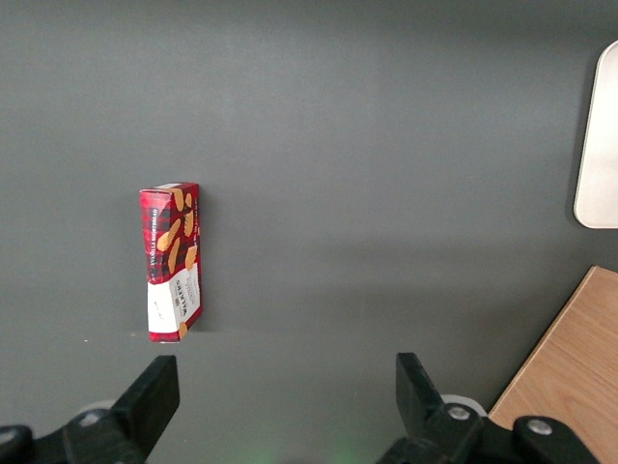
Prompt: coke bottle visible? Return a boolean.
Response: False

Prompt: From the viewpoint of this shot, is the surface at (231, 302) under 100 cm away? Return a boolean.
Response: True

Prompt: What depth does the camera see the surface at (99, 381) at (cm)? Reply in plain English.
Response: The camera sees the surface at (99, 381) at a depth of 60.1 cm.

